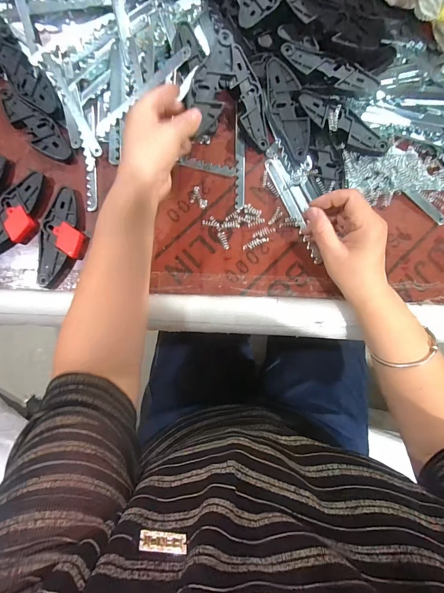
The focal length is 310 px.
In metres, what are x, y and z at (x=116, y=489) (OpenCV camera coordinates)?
(-0.072, 0.133, 0.212)

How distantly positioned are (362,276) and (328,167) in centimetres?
15.5

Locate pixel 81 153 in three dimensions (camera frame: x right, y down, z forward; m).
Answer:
(-0.180, -0.182, 0.394)

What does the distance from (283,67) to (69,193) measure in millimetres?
305

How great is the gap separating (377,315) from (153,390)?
1.173ft

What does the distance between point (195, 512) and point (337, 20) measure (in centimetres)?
51.7

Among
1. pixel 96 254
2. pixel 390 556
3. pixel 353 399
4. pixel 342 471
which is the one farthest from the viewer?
pixel 353 399

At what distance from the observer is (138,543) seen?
171 millimetres

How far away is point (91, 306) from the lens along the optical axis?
29.3 cm

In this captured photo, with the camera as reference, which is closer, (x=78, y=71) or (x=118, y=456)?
(x=118, y=456)

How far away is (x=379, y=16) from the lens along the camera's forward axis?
372 millimetres

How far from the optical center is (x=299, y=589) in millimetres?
183

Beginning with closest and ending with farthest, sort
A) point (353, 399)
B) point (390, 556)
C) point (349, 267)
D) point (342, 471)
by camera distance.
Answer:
point (390, 556)
point (342, 471)
point (349, 267)
point (353, 399)

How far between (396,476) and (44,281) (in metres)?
0.404

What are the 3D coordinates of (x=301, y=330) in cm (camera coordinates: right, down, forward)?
(9.6, 4.1, 37.5)

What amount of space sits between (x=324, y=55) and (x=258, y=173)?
6.23 inches

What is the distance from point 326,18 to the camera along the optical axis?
1.209 ft

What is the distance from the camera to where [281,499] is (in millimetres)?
232

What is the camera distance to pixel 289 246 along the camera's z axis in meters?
0.389

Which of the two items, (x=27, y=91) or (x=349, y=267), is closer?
(x=349, y=267)

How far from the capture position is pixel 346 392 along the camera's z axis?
19.66 inches

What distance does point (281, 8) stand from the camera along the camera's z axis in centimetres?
37.8

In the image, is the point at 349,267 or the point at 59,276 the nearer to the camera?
the point at 349,267
